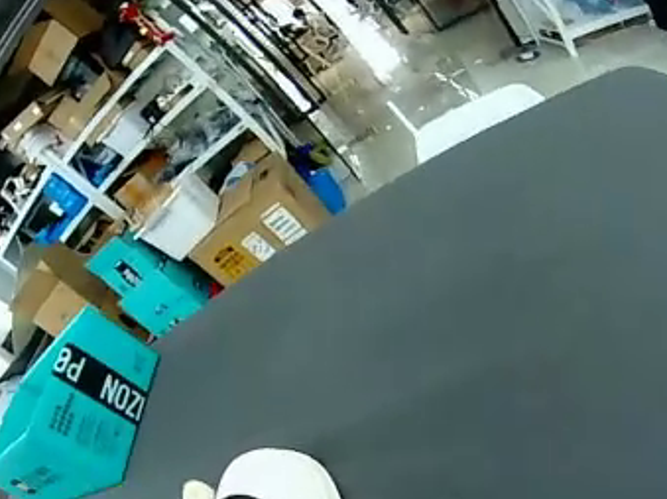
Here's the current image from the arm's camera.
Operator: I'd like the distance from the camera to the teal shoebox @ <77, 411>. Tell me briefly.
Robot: Close to 0.42 m.
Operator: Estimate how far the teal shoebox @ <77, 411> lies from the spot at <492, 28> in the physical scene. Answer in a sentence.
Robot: The distance is about 4.29 m.
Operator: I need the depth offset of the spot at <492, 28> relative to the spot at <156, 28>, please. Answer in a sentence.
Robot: It's 1.31 m deeper.
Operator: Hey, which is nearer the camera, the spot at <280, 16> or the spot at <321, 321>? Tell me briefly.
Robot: Should be the spot at <321, 321>.
